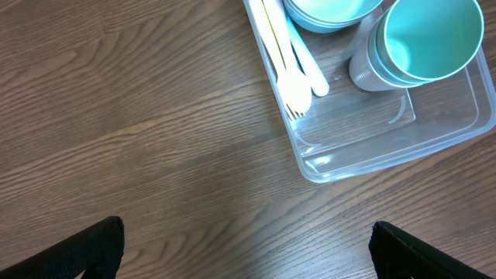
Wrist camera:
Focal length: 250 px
**How far should I advance the hand so its fingertips are level with the container at (364, 131)?
Options: 22.5 cm | 87.0 cm | 44.2 cm | 11.4 cm**
22.5 cm

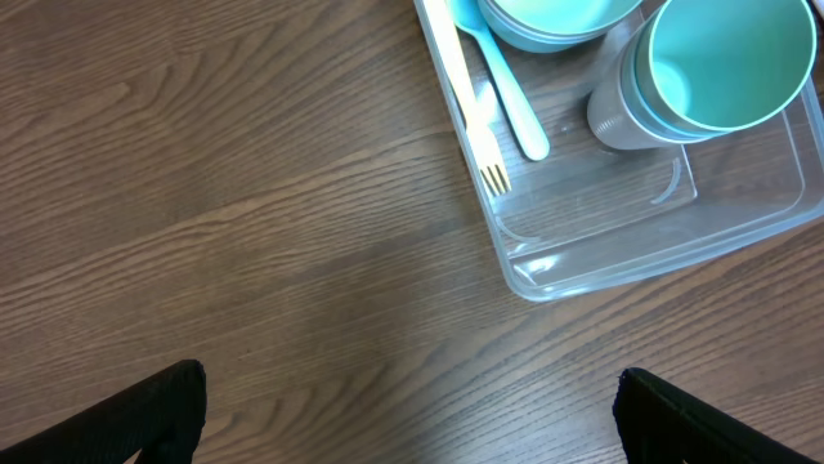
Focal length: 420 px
**How far should I advance the hand so its fingertips are level with the container at (610, 217)?
Options: 22.5 cm | 11.0 cm**
22.5 cm

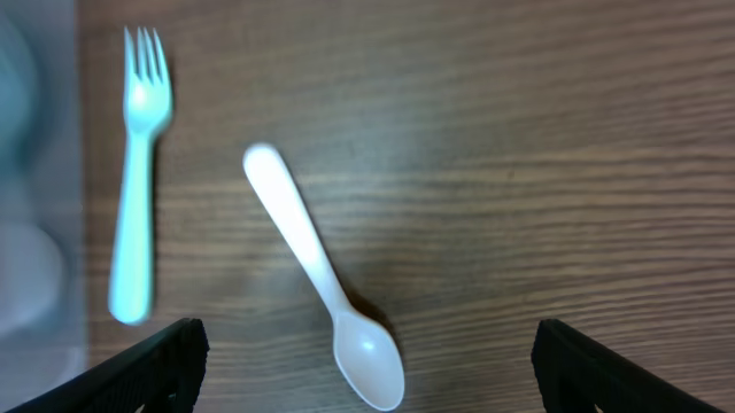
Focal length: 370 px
**How far should I advance the hand so its fingertips are level with the white spoon at (365, 350)?
Options: 4.8 cm | 12.5 cm | 20.1 cm | 7.7 cm**
7.7 cm

